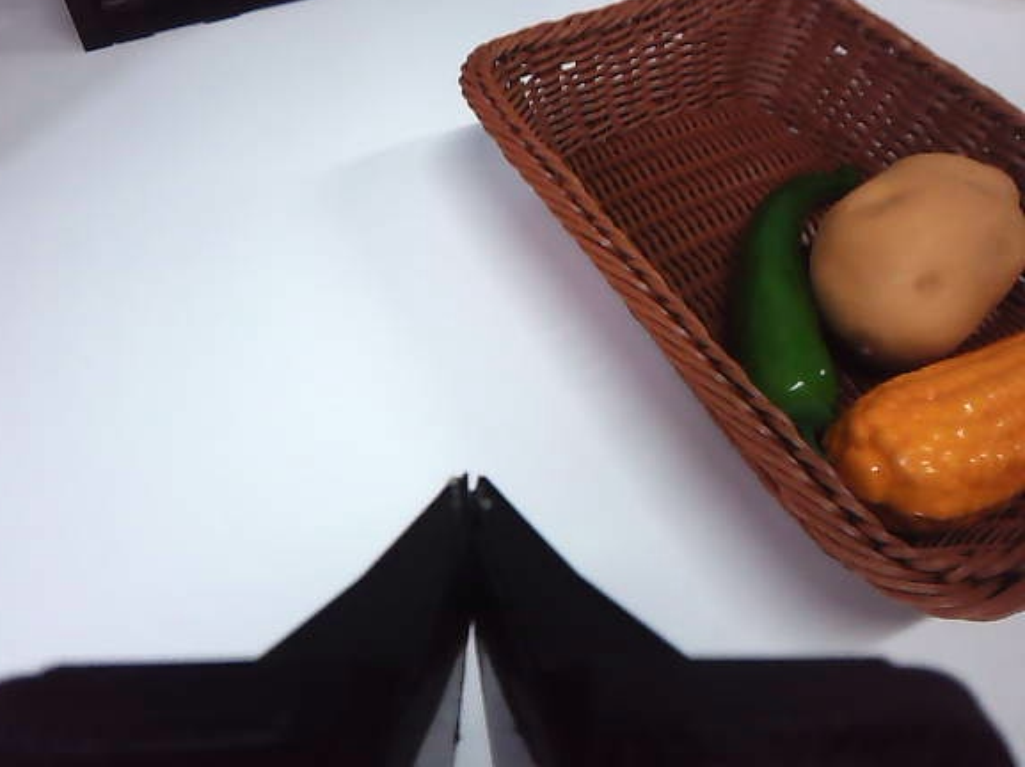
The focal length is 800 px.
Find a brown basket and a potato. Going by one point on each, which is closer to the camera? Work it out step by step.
Brown basket: pixel (656, 110), depth ~ 41.5 cm
Potato: pixel (921, 251), depth ~ 27.6 cm
Depths: 27.6 < 41.5
Answer: potato
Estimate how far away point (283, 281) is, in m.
0.369
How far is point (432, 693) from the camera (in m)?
0.092
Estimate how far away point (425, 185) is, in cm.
41.0
